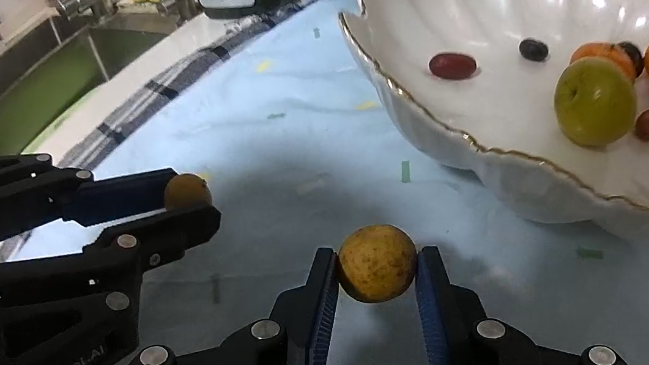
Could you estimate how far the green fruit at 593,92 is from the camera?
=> 6.7 in.
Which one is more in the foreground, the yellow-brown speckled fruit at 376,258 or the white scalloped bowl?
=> The yellow-brown speckled fruit, by the look of it.
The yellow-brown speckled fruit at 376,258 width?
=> roughly 0.9 in
